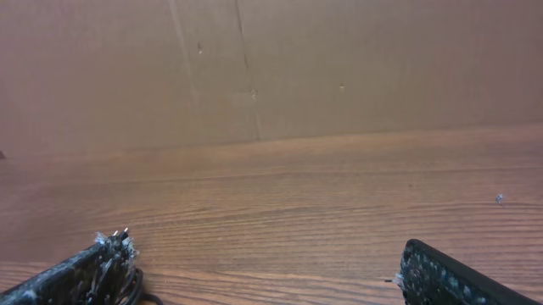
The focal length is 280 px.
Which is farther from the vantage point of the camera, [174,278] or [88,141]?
[88,141]

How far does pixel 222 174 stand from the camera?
538 millimetres

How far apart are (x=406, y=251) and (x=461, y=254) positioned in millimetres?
266

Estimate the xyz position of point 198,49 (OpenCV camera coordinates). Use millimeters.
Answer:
(-152, -221, 595)

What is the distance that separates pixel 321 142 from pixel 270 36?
0.246 m

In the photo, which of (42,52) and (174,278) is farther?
(42,52)

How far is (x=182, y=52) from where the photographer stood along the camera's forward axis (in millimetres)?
604

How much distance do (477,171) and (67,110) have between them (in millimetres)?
918

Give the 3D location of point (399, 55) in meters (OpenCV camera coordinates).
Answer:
(0.253, -0.186, 0.531)

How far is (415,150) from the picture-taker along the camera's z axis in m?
0.503

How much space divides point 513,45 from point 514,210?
0.337 metres

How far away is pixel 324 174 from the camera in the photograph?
1.574 feet

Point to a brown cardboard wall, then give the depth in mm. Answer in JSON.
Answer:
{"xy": [254, 69], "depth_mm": 592}

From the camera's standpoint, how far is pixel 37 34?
643mm

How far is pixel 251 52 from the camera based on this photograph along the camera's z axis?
57.8 centimetres

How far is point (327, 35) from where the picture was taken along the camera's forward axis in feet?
1.767

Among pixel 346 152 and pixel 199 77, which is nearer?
pixel 346 152

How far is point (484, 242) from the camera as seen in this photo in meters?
0.301
